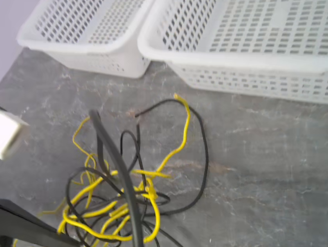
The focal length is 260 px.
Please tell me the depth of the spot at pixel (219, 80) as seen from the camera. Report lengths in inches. Approximately 13.3 in.
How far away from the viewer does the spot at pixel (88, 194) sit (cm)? Approximately 37.1 cm.
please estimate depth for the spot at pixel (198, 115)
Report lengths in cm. Approximately 37.7 cm.
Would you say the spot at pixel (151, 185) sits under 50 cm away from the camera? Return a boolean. True
